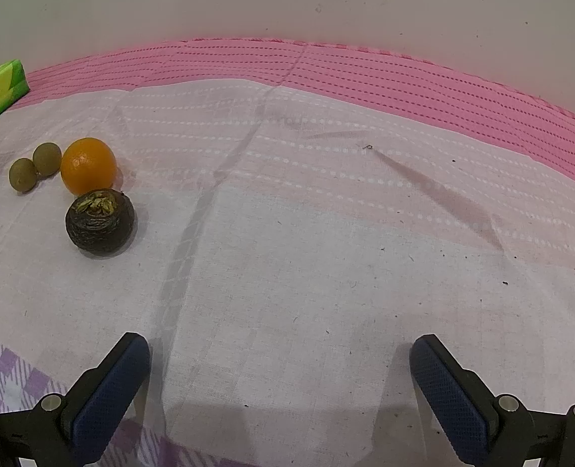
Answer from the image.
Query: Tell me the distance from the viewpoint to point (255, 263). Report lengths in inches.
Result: Somewhere near 5.0 in.
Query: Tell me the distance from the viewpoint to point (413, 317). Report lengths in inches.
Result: Somewhere near 4.5 in.
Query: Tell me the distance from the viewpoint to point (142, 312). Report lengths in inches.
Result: Somewhere near 4.6 in.
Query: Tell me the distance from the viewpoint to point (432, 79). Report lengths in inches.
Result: Somewhere near 10.7 in.
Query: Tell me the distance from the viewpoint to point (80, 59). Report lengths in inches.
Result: Somewhere near 14.1 in.
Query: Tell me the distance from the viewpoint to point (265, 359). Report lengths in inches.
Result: Somewhere near 4.0 in.
